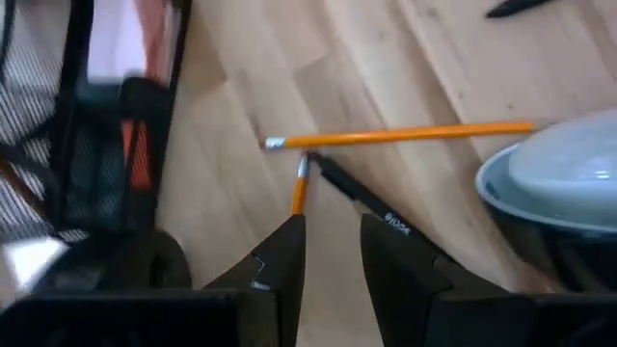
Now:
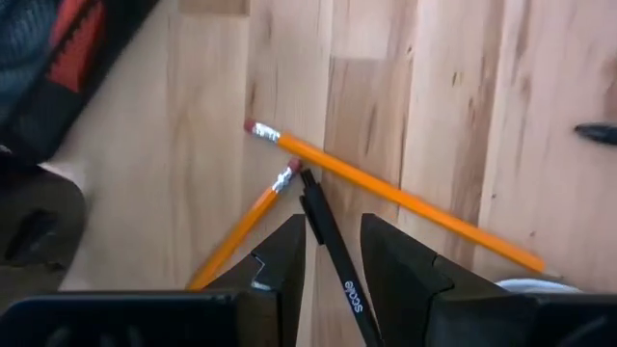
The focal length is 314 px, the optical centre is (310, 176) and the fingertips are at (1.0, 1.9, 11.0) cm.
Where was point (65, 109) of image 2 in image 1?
[147, 201]
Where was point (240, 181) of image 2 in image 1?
[275, 186]
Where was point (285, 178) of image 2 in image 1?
[304, 167]
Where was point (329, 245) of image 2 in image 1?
[360, 198]
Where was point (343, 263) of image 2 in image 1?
[376, 203]
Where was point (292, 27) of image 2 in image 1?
[258, 69]
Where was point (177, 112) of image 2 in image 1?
[215, 165]
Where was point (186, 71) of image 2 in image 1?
[209, 137]
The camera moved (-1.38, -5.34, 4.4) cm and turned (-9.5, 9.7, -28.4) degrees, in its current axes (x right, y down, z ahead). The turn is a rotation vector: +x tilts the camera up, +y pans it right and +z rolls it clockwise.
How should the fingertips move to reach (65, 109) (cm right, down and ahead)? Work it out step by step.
In image 1: (147, 201)
Lens distortion: small
Without the rotation = (147, 201) rotated by (9.5, -9.7, 28.4) degrees = (92, 45)
Parallax in y = 45 - 109 = -64 px
Pixels from centre = 45 - 176 = -131 px
Depth = (focal length * move down - pixels from centre * move ahead) / parallax = (314 * (-5.34) - (-131) * 4.4) / (-64) = (-1676.76 - (-576.4)) / (-64) = -1100.36 / (-64) = 17.2 cm
Right of the camera: about -13.7 cm
Down from the camera: about -3.7 cm
From the fingertips = (right, down, depth) - fingertips = (-13.7, -3.7, 17.2) - (1.0, 1.9, 11.0) = (-14.7, -5.6, 6.2) cm
Is that point where the fingertips would close? no
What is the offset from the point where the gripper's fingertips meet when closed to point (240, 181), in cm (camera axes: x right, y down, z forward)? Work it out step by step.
In image 1: (275, 186)
Lens distortion: small
Without the rotation = (275, 186) rotated by (9.5, -9.7, 28.4) degrees = (233, 103)
Parallax in y = 103 - 181 = -78 px
Pixels from centre = 103 - 176 = -73 px
Depth = (focal length * move down - pixels from centre * move ahead) / parallax = (314 * (-5.34) - (-73) * 4.4) / (-78) = (-1676.76 - (-321.2)) / (-78) = -1355.56 / (-78) = 17.4 cm
Right of the camera = (x - centre x) * depth / focal length = (240 - 310) * 17.4 / 314 = -3.9 cm
Down from the camera = (y - centre y) * depth / focal length = (181 - 176) * 17.4 / 314 = 0.3 cm
From the fingertips = (right, down, depth) - fingertips = (-3.9, 0.3, 17.4) - (1.0, 1.9, 11.0) = (-4.9, -1.6, 6.4) cm
Is that point where the fingertips would close? no
